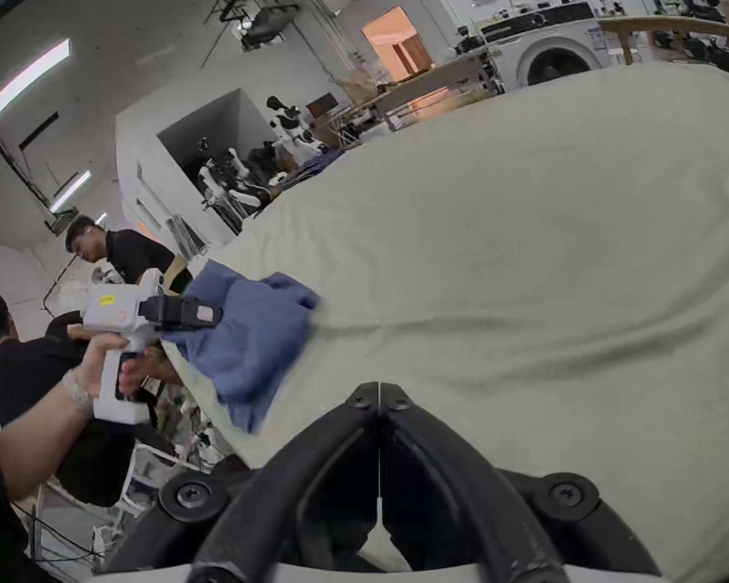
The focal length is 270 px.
### Tell me which of point (395, 255) and point (348, 38) is more distant from the lens.
point (348, 38)

### Answer this for the image: point (292, 219) closer to the camera than point (590, 243)?
no

### Estimate the distance from the camera to point (181, 178).
around 3.303 m

### If I'm looking through this camera, how far away is point (463, 265)?
around 0.258 m

